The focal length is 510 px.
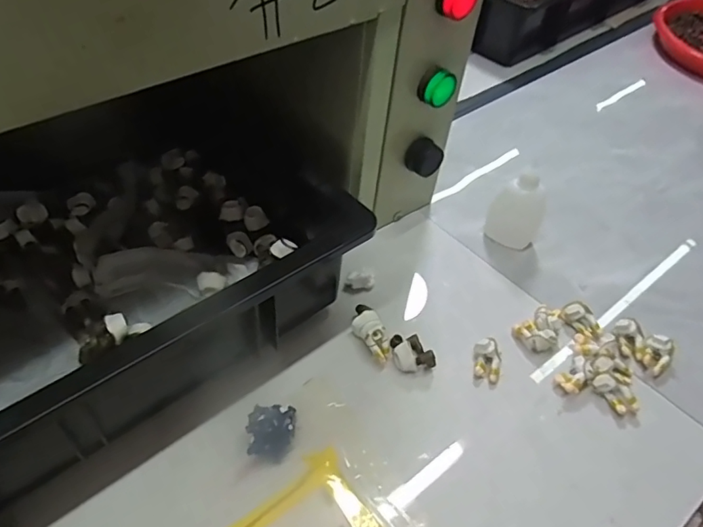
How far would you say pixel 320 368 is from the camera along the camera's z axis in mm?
390

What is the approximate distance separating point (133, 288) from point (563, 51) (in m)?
0.71

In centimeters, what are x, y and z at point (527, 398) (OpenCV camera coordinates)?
(13.0, 10.0, 39.3)

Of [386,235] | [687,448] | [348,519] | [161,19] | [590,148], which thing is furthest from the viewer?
[590,148]

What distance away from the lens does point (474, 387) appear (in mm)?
398

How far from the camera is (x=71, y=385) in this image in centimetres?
35.3

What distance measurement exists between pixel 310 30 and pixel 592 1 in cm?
66.6

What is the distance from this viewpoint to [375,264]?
1.506 ft

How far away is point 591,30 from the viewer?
83.0 centimetres

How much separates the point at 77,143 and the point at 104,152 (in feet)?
0.08

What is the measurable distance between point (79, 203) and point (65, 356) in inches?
5.51

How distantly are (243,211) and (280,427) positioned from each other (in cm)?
19.6

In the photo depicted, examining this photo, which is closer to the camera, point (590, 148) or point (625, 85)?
point (590, 148)

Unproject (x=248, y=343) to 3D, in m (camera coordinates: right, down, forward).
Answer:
(-0.087, 0.067, 0.424)

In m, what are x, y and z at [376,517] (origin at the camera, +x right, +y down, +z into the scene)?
(0.015, 0.160, 0.326)

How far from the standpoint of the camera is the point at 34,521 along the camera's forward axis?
0.31 m

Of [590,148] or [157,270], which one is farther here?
[590,148]

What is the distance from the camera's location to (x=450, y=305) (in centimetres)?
44.6

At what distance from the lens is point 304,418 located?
0.36 metres

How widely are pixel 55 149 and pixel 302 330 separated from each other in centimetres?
28.3

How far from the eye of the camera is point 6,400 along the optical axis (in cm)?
33.9

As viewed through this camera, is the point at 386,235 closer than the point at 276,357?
No

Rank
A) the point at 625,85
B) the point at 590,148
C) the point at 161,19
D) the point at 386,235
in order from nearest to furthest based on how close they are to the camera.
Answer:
the point at 161,19, the point at 386,235, the point at 590,148, the point at 625,85
